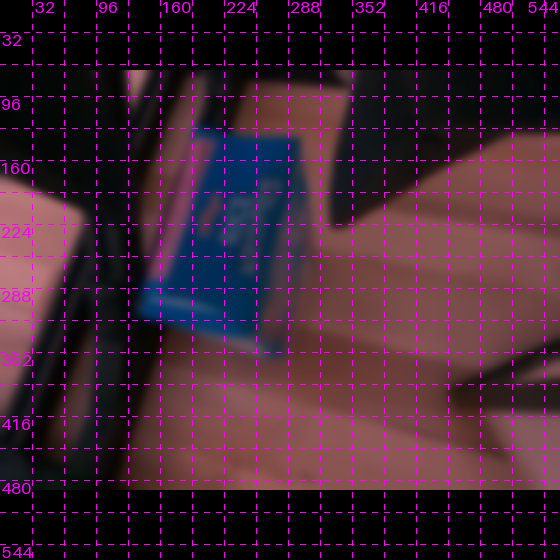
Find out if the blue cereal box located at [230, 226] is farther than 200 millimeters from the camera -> no
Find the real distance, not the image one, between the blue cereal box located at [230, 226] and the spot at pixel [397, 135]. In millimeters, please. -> 68
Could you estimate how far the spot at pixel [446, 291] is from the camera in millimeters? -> 237
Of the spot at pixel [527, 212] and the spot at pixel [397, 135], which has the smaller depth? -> spot at pixel [397, 135]
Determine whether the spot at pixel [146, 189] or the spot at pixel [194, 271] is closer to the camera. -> spot at pixel [194, 271]
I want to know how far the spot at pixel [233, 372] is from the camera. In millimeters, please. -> 234
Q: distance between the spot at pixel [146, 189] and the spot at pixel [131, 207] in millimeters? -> 200
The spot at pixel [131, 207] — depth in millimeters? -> 98
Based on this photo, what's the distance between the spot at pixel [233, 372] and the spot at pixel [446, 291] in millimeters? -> 141
